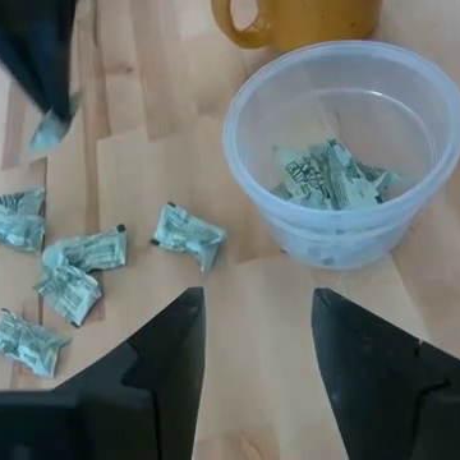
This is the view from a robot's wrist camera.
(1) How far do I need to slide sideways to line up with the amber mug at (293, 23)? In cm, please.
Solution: 4 cm to the right
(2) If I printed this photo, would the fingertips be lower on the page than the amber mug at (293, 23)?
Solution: yes
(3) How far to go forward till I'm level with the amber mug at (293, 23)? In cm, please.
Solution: 25 cm
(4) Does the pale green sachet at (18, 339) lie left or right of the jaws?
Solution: left
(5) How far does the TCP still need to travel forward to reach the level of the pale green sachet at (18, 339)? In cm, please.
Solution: 12 cm
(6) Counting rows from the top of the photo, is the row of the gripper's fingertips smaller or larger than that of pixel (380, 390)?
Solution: smaller
